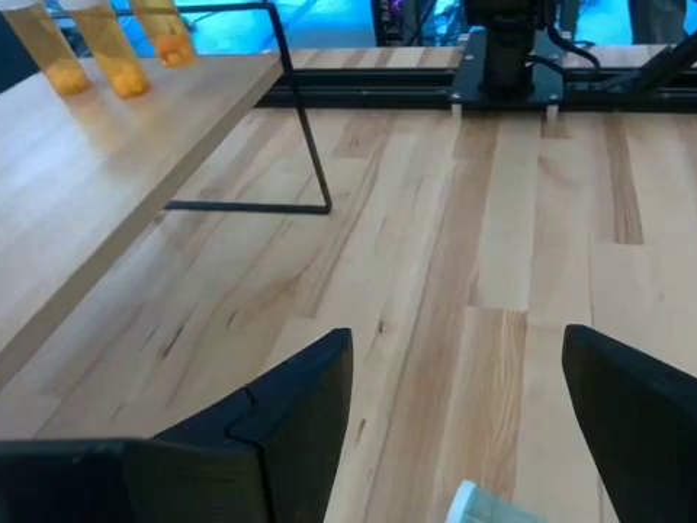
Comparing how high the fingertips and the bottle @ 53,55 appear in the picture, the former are lower.
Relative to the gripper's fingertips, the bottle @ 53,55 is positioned 26 centimetres to the left, 8 centimetres up and 25 centimetres forward.
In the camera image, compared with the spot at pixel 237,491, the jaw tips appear higher.
